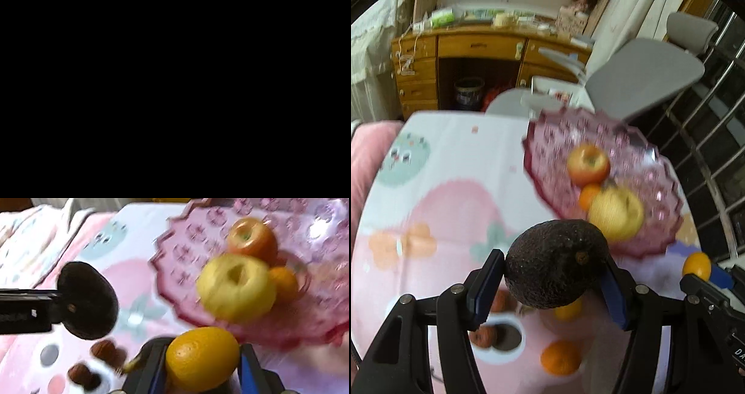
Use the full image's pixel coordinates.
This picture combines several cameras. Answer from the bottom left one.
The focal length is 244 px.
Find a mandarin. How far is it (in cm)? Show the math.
Location: (283, 284)
Opposite edges: (282, 266), (288, 303)
Size in the image = sqrt((288 - 282)**2 + (303 - 266)**2) = 37 px
Actual size ~ 4.1 cm
Distance from the camera = focal length * actual size / size in the image = 244 * 4.1 / 37 = 27.0 cm
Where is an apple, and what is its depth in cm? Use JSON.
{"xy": [252, 240], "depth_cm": 28.2}
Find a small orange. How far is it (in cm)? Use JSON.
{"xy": [203, 358], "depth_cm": 10.3}
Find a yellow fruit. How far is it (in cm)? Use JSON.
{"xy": [235, 287], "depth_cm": 21.1}
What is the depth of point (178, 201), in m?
1.443
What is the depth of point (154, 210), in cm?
49.2
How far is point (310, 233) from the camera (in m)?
0.318
